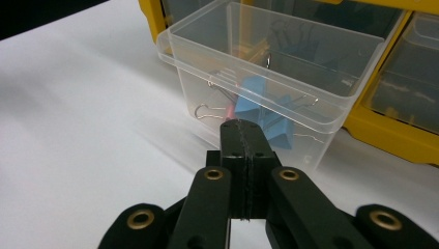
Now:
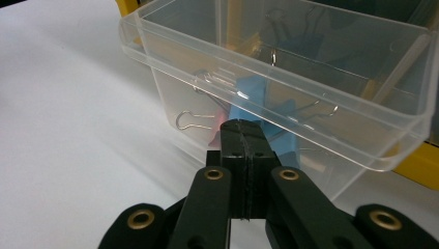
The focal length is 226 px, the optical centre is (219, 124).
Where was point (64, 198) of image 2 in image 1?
[108, 171]
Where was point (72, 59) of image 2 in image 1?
[107, 65]
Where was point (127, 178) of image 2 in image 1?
[156, 157]
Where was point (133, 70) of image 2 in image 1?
[157, 73]
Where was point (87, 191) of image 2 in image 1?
[125, 166]
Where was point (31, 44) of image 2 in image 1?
[73, 53]
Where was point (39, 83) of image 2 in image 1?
[82, 85]
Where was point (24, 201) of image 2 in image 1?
[78, 173]
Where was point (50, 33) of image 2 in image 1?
[87, 44]
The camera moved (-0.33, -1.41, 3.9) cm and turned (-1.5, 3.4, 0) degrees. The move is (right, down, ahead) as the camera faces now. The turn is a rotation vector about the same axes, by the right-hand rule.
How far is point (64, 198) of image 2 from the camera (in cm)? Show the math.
Match in image 1: (108, 171)
Lens distortion: small
Without the rotation = (108, 171) rotated by (1.5, -3.4, 0) degrees = (91, 166)
Parallax in y = 166 − 198 = -32 px
Pixels from centre = 166 − 124 = 42 px
Depth = (focal length × move down − pixels from centre × move ahead) / parallax = (226 × (-1.41) − 42 × 3.9) / (-32) = (-318.66 − 163.8) / (-32) = -482.46 / (-32) = 15.1 cm
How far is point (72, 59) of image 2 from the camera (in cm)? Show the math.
Match in image 1: (107, 65)
Lens distortion: small
Without the rotation = (107, 65) rotated by (1.5, -3.4, 0) degrees = (89, 57)
Parallax in x = 89 − 72 = 17 px
Pixels from centre = 89 − 219 = -130 px
Depth = (focal length × move right − pixels from centre × move ahead) / parallax = (226 × (-0.33) − (-130) × 3.9) / 17 = (-74.58 − (-507)) / 17 = 432.42 / 17 = 25.4 cm
